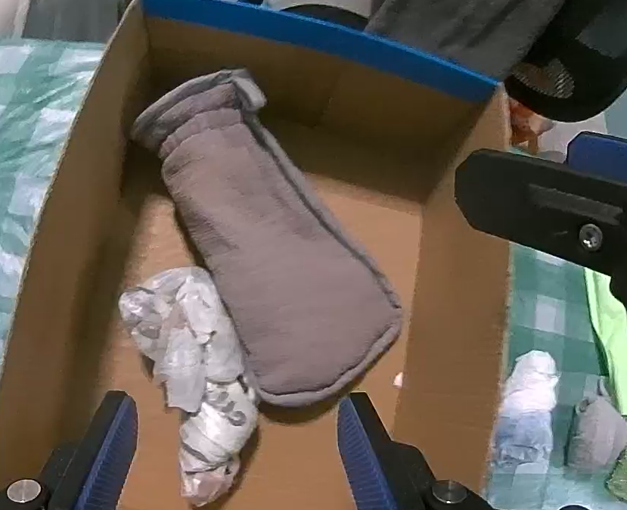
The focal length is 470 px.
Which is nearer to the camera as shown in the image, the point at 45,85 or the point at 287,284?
the point at 287,284

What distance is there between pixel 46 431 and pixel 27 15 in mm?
793

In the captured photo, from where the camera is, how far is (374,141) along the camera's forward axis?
34.8cm

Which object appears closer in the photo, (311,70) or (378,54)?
(378,54)

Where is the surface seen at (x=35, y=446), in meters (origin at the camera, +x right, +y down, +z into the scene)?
(-0.147, 0.104, 0.202)

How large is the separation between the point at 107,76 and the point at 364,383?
24.9cm

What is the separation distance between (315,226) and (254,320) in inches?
2.91

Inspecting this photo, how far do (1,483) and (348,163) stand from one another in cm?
30.5

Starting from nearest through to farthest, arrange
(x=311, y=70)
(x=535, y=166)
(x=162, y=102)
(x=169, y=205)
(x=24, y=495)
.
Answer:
(x=24, y=495), (x=535, y=166), (x=162, y=102), (x=311, y=70), (x=169, y=205)

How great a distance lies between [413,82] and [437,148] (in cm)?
7.6

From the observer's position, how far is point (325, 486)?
28.4 centimetres

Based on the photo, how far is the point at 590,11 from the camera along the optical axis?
1.522 ft

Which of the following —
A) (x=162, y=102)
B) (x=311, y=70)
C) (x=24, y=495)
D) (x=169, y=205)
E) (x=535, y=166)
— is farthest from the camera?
(x=169, y=205)

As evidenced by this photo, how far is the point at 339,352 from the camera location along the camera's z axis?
0.276m

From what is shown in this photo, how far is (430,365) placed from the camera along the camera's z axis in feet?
0.917

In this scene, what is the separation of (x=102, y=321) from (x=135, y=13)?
195 millimetres

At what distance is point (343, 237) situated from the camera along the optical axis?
30.1cm

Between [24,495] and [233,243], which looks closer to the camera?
[24,495]

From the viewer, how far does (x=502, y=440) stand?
0.281 metres

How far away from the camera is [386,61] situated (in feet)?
0.852

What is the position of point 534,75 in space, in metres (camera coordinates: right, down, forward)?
(0.329, -0.258, 0.585)

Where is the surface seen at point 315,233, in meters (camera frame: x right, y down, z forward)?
(0.002, -0.014, 0.294)

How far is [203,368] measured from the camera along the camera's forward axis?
0.808ft
